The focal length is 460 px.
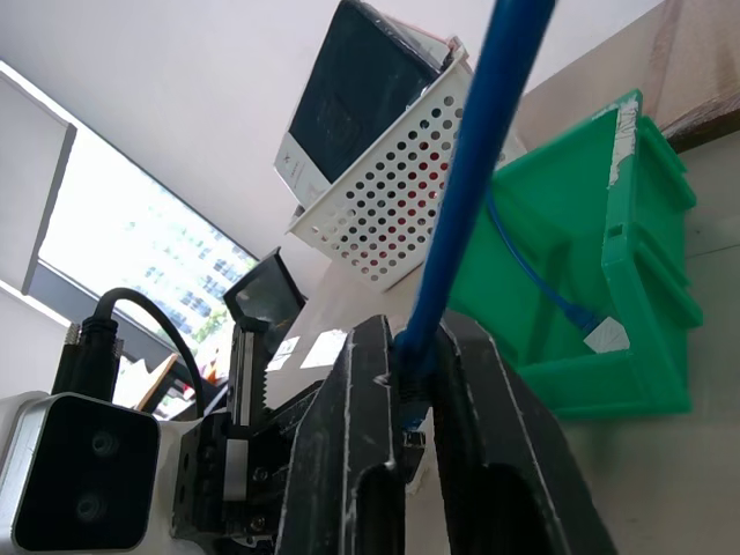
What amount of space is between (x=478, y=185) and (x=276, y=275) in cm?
99.6

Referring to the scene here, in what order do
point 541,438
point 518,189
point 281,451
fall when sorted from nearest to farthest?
1. point 541,438
2. point 281,451
3. point 518,189

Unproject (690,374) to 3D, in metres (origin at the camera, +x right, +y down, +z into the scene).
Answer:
(0.151, 0.044, 0.207)

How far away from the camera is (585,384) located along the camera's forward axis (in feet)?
0.70

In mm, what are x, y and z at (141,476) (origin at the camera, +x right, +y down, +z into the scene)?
(-71, 64, 144)

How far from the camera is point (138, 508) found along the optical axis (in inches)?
5.49

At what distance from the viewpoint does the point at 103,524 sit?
13.0 cm

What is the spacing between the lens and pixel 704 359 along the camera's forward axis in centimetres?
20.6

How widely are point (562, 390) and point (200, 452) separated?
170 millimetres

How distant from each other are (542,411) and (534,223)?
273 millimetres

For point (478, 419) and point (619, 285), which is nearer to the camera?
point (478, 419)

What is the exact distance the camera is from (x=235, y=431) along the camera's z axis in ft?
0.53

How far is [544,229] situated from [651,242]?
120 millimetres

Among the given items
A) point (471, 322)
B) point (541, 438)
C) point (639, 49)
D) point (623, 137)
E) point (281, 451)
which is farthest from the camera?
point (639, 49)

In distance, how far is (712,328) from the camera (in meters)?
0.21

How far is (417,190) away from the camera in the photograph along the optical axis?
45.6 cm

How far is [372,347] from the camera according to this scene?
3.11 inches

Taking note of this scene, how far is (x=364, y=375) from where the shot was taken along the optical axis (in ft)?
0.24

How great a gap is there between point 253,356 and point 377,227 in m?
0.32

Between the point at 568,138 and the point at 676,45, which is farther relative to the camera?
the point at 676,45

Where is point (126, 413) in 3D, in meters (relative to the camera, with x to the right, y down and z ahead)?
(-0.079, 0.045, 0.149)

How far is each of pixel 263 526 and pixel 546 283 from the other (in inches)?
8.62

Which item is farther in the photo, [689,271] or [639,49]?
[639,49]
